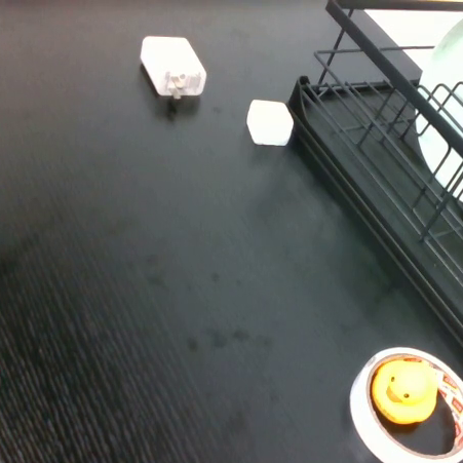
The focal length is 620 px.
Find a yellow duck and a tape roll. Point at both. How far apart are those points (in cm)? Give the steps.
Yellow duck: at (404, 385), depth ≈ 44.1 cm
Tape roll: at (409, 462), depth ≈ 42.8 cm
Gap across the image ≈ 5.0 cm
Depth gap = 44.1 − 42.8 = 1.3 cm
Total distance = √(gap across the image² + depth gap²) = √(5.0² + 1.3²) = 5.2 cm
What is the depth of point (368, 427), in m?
0.43
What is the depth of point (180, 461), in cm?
38.4
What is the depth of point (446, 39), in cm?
62.8
